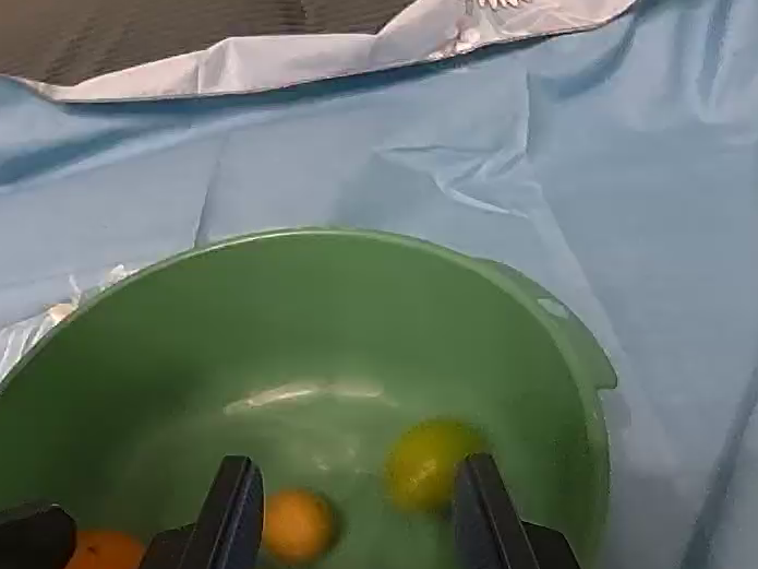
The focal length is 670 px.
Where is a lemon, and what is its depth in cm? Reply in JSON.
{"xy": [297, 520], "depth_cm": 23.5}
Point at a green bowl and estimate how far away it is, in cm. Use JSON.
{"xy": [297, 353], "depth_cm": 28.1}
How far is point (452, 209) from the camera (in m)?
0.40
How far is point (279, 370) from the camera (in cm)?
28.4
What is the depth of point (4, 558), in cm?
11.7
